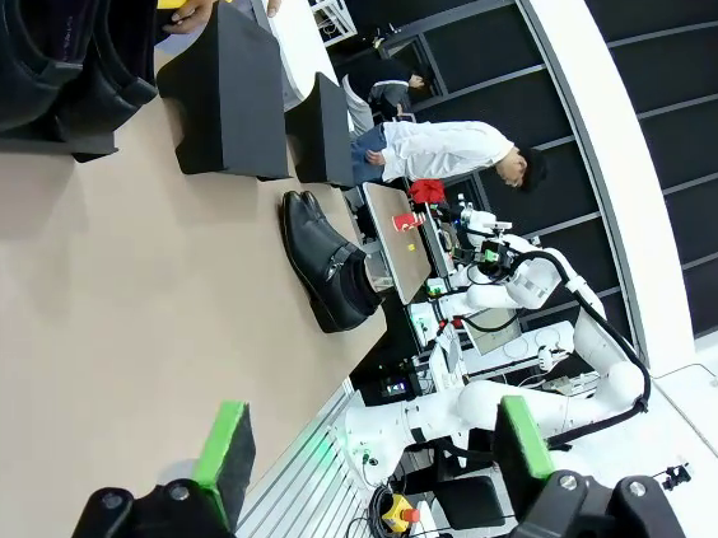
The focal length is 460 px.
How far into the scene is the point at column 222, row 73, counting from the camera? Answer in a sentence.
The point at column 222, row 73 is at a depth of 0.54 m.
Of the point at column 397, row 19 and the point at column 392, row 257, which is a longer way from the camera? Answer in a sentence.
From the camera's viewpoint, the farther of the point at column 397, row 19 and the point at column 392, row 257 is the point at column 397, row 19.
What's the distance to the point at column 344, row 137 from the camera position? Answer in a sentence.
The photo places the point at column 344, row 137 at a depth of 1.07 m.
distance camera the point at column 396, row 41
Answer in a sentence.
Measured from the camera, the point at column 396, row 41 is 4.48 m away.
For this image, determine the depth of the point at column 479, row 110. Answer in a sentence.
The estimated depth of the point at column 479, row 110 from the camera is 4.38 m.
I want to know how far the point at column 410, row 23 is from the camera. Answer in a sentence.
From the lens, the point at column 410, row 23 is about 4.39 m away.
